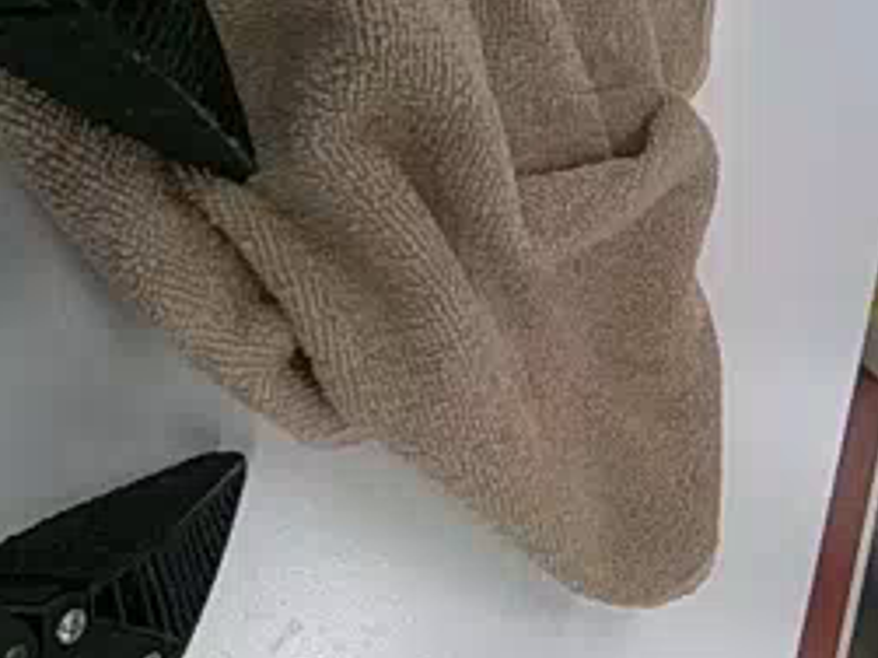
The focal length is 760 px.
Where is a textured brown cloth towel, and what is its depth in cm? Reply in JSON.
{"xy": [428, 292], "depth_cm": 18.9}
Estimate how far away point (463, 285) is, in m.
0.200
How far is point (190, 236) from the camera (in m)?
0.170
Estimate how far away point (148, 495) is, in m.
0.158
